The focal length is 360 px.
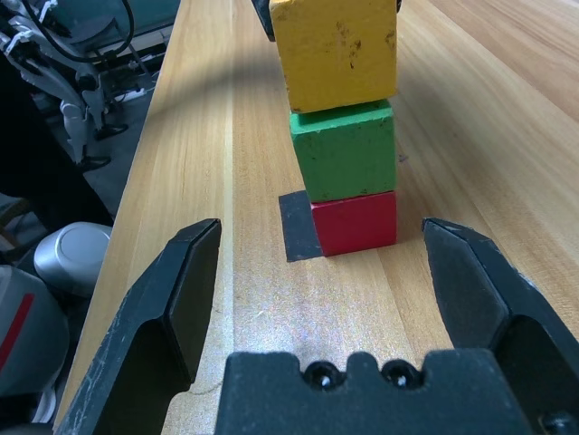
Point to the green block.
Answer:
(346, 154)

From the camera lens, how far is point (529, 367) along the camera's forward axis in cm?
7.3

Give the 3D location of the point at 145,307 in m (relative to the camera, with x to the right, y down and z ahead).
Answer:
(-0.033, 0.021, 0.083)

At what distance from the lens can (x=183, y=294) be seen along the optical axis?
0.294 ft

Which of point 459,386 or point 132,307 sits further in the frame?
point 132,307

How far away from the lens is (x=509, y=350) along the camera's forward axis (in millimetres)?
77

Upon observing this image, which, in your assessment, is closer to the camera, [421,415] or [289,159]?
[421,415]

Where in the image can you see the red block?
(357, 224)

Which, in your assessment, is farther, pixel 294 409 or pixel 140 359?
pixel 140 359

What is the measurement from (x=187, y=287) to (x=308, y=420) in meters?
0.050

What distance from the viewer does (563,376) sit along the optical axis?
2.59 inches

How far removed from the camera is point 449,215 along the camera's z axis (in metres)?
0.186

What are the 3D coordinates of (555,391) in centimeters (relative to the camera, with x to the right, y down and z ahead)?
(5.2, 3.3, 6.7)

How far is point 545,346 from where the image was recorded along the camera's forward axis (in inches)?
2.74

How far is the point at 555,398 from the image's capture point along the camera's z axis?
6.7 cm

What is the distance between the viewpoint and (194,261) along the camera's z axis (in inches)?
3.86

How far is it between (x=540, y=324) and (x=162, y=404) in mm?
86

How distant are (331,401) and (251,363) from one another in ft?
0.048

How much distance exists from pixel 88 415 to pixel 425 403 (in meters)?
0.058
